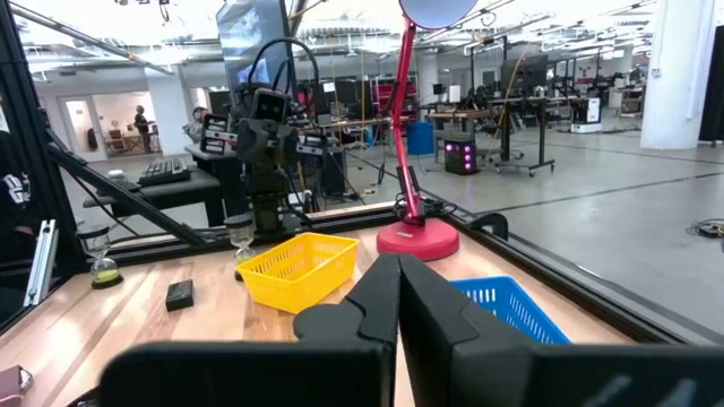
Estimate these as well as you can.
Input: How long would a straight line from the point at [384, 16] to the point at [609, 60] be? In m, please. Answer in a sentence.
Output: The real-world distance between the point at [384, 16] and the point at [609, 60] is approximately 3.37 meters.
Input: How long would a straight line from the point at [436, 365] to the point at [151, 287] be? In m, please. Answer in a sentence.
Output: The real-world distance between the point at [436, 365] and the point at [151, 287] is approximately 0.64 meters.
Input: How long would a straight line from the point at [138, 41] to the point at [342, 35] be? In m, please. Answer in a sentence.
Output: The real-world distance between the point at [138, 41] and the point at [342, 35] is approximately 2.37 meters.
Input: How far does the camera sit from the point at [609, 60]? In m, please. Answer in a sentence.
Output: The distance from the camera to the point at [609, 60] is 5.27 meters.
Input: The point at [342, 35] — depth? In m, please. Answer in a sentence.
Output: As far as I can tell, the point at [342, 35] is 4.70 meters from the camera.
